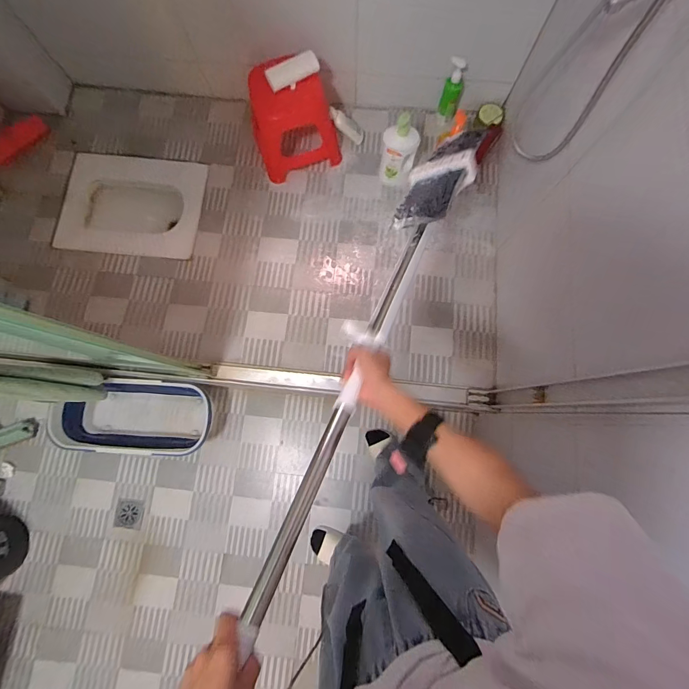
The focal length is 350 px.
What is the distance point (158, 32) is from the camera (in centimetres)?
127.7

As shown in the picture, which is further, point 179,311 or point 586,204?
point 179,311

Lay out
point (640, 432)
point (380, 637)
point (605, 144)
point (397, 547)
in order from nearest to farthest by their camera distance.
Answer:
1. point (380, 637)
2. point (640, 432)
3. point (397, 547)
4. point (605, 144)

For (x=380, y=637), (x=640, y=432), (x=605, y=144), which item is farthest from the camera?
(x=605, y=144)

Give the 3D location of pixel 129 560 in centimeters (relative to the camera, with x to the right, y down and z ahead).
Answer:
(-79.4, 79.7, 128.2)

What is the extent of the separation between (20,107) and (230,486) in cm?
168.4

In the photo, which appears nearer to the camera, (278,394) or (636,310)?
(636,310)

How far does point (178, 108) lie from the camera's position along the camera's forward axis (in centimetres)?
143.9

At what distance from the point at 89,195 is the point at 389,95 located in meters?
1.312

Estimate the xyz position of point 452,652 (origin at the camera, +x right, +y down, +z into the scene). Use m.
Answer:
(0.123, 0.352, 0.397)

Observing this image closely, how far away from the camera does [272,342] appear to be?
1.250m

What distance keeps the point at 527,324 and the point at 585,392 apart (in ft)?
1.064

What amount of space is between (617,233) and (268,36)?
1.416 m

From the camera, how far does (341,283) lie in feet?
4.243

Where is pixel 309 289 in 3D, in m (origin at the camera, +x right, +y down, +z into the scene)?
(-0.132, -0.206, 1.291)

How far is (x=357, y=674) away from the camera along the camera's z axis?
18.13 inches

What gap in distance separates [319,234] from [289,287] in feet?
0.817

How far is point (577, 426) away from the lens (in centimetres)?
74.3

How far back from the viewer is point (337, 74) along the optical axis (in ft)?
4.668

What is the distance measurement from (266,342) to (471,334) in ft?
2.414

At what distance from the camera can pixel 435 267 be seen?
1.280 meters

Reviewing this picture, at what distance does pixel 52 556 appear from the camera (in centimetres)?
127.5
